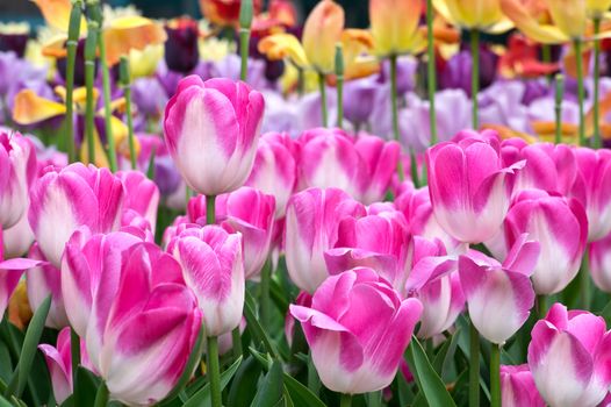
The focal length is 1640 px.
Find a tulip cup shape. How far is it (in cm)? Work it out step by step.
Pixel: (357, 330)
Edge pixels: (353, 393), (362, 268)
Size in pixels = √((362 − 353)² + (393 − 268)²) = 125 px
True size ≈ 6.9 cm
Depth = focal length × true size / size in pixels = 1640 × 6.9 / 125 = 90.5 cm
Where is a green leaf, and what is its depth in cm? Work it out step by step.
Pixel: (29, 348)
Edge pixels: (14, 394), (49, 294)
Size in pixels = √((49 − 14)² + (394 − 294)²) = 106 px
True size ≈ 6.3 cm
Depth = focal length × true size / size in pixels = 1640 × 6.3 / 106 = 97.5 cm
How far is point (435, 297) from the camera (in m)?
1.006
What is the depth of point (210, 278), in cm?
89.8
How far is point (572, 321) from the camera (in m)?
0.936
